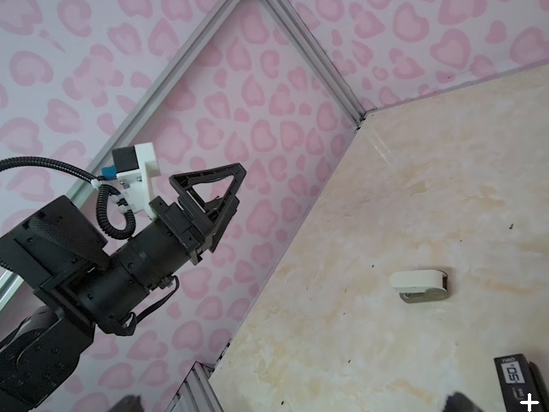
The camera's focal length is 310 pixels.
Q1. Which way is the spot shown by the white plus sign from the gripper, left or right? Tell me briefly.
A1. right

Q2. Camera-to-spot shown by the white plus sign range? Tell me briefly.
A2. 9.6 inches, roughly.

